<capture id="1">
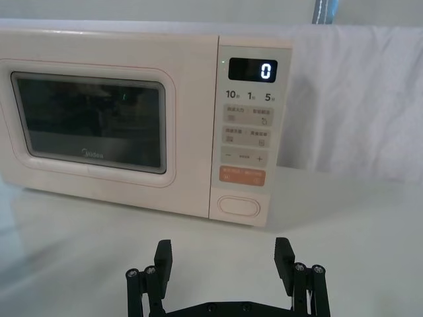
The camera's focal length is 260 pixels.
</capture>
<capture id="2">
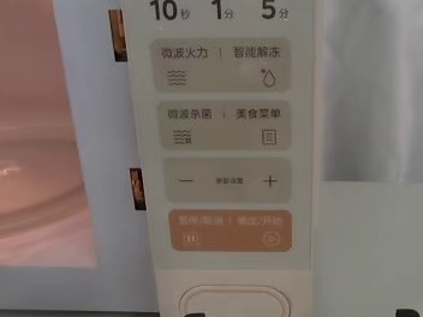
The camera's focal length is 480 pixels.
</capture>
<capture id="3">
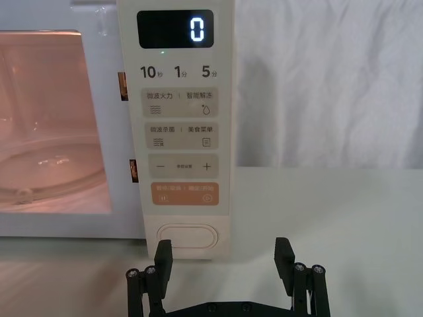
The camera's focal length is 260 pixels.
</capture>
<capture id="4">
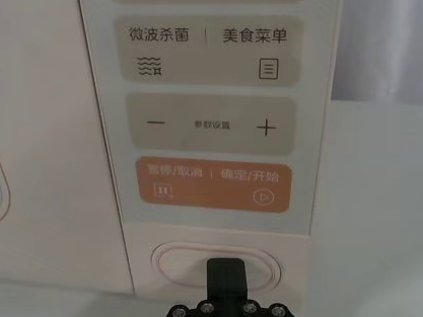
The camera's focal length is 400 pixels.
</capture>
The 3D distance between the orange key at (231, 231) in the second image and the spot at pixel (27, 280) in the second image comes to 137 mm.
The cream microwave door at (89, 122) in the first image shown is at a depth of 358 mm.
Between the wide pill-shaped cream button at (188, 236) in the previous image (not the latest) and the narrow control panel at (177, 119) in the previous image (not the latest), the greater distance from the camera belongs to the wide pill-shaped cream button.
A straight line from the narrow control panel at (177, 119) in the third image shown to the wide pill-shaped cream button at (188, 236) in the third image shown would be 113 mm long.
